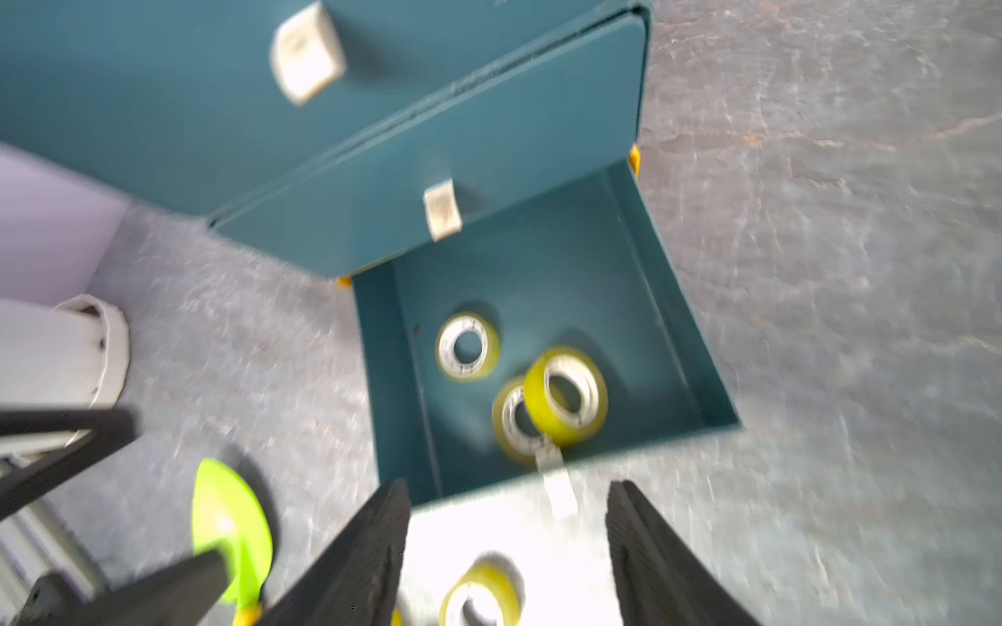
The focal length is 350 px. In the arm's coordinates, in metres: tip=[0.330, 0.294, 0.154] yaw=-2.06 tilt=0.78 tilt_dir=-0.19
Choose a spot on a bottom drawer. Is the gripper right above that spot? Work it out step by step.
Bottom drawer: at (596, 272)
Where the gripper would land: (563, 454)
Gap right in the image ≈ 0.025 m
Gap up in the image ≈ 0.110 m
Image right, in the arm's axes = (cos(yaw), sin(yaw)) = (cos(-2.06), sin(-2.06)) = (-0.470, -0.883)
Image up, in the arm's axes = (-sin(yaw), cos(yaw)) = (0.883, -0.470)
Move = gap right × image right + gap up × image up = 0.025 × (-0.470, -0.883) + 0.110 × (0.883, -0.470) = (0.085, -0.074) m
Goal = tip + move = (0.330, 0.294) + (0.085, -0.074) = (0.415, 0.220) m
Distance to move = √(0.085² + (-0.074)²) = 0.113 m
Lined up (within 0.02 m)? 0.113 ≥ 0.02, so no
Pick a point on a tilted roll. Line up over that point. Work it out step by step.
Tilted roll: at (538, 402)
Where the gripper would land: (563, 454)
Gap right in the image ≈ -0.011 m
Gap up in the image ≈ 0.027 m
Image right, in the arm's axes = (cos(yaw), sin(yaw)) = (cos(-2.06), sin(-2.06)) = (-0.470, -0.883)
Image up, in the arm's axes = (-sin(yaw), cos(yaw)) = (0.883, -0.470)
Move = gap right × image right + gap up × image up = -0.011 × (-0.470, -0.883) + 0.027 × (0.883, -0.470) = (0.029, -0.003) m
Goal = tip + move = (0.330, 0.294) + (0.029, -0.003) = (0.359, 0.291) m
Distance to move = √(0.029² + (-0.003)²) = 0.029 m
Already lined up (within 0.02 m)? 0.029 ≥ 0.02, so no
